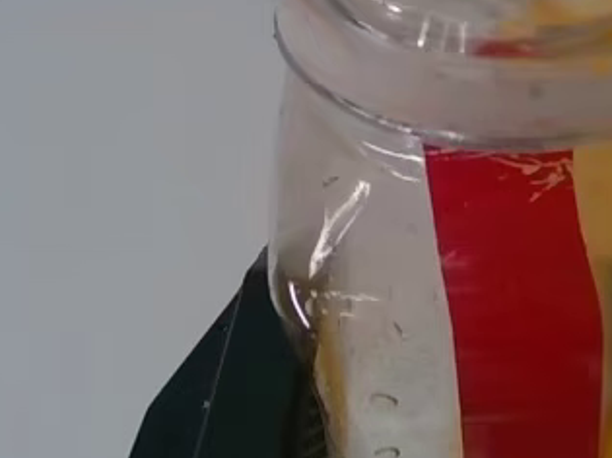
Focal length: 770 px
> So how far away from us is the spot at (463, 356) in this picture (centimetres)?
Approx. 6.5 centimetres
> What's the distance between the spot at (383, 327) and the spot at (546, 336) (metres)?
Approx. 0.015 metres
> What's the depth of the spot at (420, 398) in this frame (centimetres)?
Approx. 6.8 centimetres
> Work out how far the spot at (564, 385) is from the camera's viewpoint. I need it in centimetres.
Approx. 6.3 centimetres
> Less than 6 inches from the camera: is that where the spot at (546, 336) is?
Yes
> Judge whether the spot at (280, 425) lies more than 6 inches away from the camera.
No
